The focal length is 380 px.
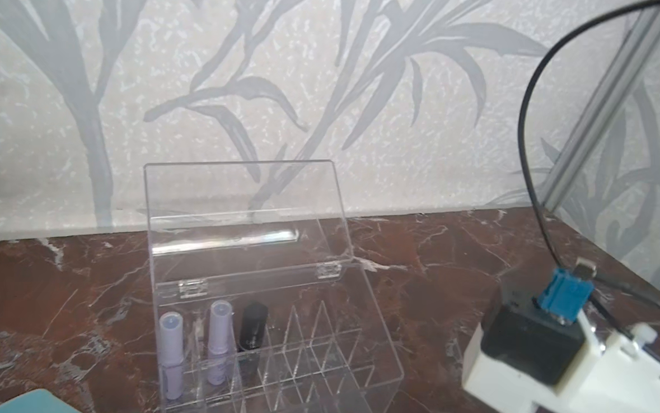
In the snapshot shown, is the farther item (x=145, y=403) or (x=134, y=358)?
(x=134, y=358)

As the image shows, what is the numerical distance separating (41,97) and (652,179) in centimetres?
89.5

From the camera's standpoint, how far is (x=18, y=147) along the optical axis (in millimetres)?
385

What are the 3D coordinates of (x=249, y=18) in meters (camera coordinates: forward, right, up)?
(0.432, -0.095, 0.201)

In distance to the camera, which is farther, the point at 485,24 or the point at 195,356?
the point at 485,24

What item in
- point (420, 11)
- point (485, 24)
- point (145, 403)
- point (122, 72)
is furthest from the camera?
point (485, 24)

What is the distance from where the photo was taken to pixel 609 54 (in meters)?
0.70

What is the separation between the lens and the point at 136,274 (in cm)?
39.3

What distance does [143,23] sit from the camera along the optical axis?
1.266 feet

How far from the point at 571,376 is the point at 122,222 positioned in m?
0.49

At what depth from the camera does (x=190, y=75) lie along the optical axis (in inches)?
17.01

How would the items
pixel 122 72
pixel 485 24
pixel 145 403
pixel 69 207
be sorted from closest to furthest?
1. pixel 145 403
2. pixel 122 72
3. pixel 69 207
4. pixel 485 24

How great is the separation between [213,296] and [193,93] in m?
0.26

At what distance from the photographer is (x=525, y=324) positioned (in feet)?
0.54

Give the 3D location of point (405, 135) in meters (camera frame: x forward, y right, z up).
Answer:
(0.616, 0.112, 0.102)

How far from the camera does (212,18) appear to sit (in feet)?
1.36

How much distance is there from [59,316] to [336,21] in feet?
1.44

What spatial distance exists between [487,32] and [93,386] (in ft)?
2.08

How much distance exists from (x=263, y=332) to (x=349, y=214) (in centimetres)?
31.7

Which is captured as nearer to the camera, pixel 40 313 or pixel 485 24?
pixel 40 313

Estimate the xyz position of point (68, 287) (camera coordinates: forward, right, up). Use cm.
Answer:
(35.7, -27.4, -8.0)

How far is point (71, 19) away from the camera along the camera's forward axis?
356 mm

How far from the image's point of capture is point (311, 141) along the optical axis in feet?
1.80
